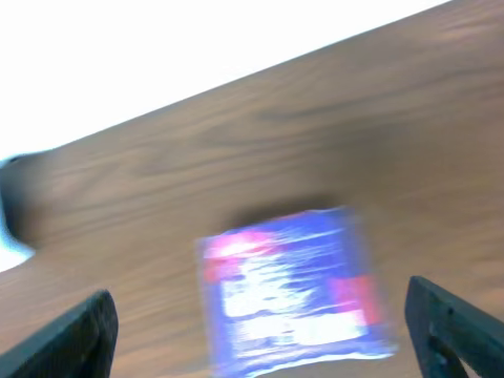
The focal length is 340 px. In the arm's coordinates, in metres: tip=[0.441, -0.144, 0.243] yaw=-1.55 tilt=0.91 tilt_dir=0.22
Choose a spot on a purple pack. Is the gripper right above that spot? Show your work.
Purple pack: at (290, 297)
Spot straight below the gripper: (313, 340)
Gap right in the image ≈ -0.016 m
Gap up in the image ≈ 0.032 m
Image right, in the arm's axes = (cos(yaw), sin(yaw)) = (cos(-1.55), sin(-1.55)) = (0.021, -1.000)
Image up, in the arm's axes = (-sin(yaw), cos(yaw)) = (1.000, 0.021)
Move = gap right × image right + gap up × image up = -0.016 × (0.021, -1.000) + 0.032 × (1.000, 0.021) = (0.032, 0.017) m
Goal = tip + move = (0.441, -0.144) + (0.032, 0.017) = (0.473, -0.127) m
Length of the move = √(0.032² + 0.017²) = 0.036 m
Lined up (within 0.02 m)? 0.036 ≥ 0.02, so no
